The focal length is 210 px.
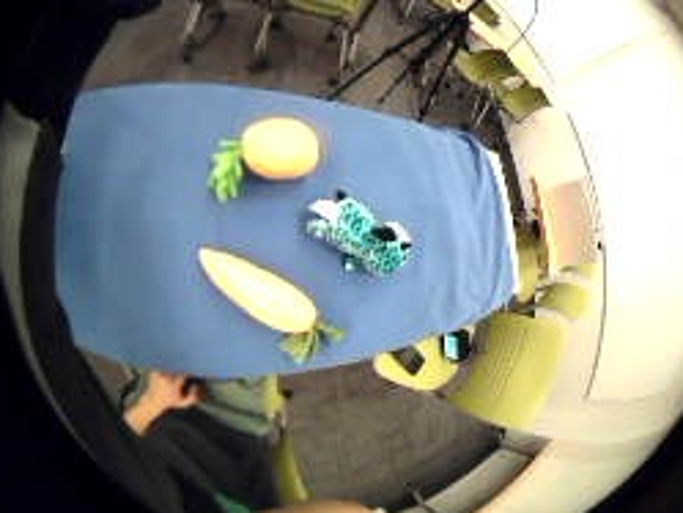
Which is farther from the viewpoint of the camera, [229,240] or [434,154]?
[434,154]

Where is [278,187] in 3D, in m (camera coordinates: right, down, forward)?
(-0.098, -0.102, 0.299)

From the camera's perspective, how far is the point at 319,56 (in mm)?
1074

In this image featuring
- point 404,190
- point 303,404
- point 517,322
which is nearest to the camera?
point 404,190

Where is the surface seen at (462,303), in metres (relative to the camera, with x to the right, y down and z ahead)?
(0.266, 0.112, 0.415)

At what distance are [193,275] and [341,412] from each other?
1424mm

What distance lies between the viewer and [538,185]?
69.1cm

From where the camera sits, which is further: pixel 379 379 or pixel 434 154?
pixel 379 379

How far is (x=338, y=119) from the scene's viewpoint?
335mm

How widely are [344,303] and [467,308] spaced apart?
30.0 cm

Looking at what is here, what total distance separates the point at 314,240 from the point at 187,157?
0.23m

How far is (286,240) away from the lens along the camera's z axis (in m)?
0.30

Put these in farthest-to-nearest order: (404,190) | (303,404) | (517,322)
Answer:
(303,404) → (517,322) → (404,190)

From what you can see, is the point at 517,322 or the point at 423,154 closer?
the point at 423,154

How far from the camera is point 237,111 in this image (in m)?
0.27

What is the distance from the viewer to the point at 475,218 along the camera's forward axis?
1.475 ft

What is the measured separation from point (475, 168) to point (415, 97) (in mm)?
1403

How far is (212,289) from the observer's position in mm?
261

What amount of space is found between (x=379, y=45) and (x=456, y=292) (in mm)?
2165

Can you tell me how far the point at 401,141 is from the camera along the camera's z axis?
38.3 cm

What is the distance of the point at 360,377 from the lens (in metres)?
1.26

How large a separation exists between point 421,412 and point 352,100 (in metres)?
2.44

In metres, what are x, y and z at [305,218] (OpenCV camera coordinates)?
(-0.055, -0.058, 0.313)
